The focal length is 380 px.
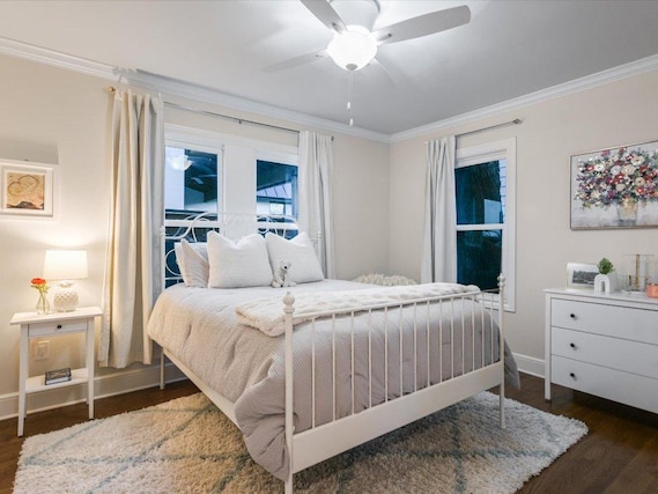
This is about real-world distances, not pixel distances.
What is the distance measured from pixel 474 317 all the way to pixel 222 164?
2.53 meters

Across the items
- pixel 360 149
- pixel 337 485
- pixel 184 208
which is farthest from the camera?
pixel 360 149

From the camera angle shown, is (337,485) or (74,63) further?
(74,63)

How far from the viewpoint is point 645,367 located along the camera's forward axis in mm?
2292

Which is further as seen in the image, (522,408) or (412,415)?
(522,408)

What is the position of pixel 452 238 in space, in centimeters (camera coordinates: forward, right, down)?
(392, 129, -8)

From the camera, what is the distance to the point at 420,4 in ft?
6.65

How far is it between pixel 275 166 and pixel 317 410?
2.85 meters

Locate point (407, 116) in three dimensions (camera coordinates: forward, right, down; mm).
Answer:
(3892, 813, -1346)

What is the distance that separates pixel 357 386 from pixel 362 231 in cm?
291

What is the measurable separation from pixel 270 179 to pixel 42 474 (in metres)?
2.76

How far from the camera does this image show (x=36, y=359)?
2703 millimetres

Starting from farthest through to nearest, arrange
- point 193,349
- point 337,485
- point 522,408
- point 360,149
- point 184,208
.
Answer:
point 360,149 > point 184,208 > point 522,408 > point 193,349 > point 337,485

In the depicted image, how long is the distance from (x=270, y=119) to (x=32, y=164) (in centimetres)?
193

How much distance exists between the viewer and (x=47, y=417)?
2596mm

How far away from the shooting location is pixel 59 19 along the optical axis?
2.29 meters

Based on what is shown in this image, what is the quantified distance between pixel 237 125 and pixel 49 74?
1.39 meters

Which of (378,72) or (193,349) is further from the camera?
(378,72)

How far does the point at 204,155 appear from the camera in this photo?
137 inches

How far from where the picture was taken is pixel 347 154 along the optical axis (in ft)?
14.1

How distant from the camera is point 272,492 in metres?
1.70

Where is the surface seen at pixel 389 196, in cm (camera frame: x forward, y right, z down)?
(467, 75, -63)

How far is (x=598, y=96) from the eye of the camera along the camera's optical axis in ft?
9.48
